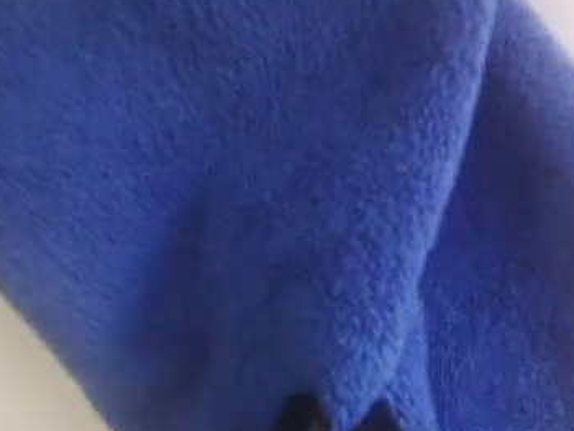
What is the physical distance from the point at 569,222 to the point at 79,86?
9.0 cm

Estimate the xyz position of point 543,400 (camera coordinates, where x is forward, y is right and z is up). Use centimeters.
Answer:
(14.5, 4.7, -3.4)

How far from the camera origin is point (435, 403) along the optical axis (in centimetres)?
14.1

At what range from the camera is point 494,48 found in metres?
0.141

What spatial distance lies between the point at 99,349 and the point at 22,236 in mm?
24

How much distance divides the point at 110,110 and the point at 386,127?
49mm

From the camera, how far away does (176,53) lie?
0.471 ft

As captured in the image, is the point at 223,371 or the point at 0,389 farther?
the point at 0,389

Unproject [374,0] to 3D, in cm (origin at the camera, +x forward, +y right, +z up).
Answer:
(13.9, 1.5, 3.7)

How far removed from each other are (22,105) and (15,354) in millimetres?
52

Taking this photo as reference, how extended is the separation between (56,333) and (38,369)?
0.077 feet

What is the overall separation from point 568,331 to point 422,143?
0.047 metres

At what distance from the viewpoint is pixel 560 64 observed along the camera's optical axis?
143mm

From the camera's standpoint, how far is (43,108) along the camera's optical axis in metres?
0.144

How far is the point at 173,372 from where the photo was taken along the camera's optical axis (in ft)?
0.460

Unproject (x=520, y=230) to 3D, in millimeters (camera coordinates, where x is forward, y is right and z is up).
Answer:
(146, 43, -3)

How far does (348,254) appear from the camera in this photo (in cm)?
12.3

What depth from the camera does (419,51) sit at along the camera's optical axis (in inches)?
5.25

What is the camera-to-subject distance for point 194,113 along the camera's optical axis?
144 millimetres
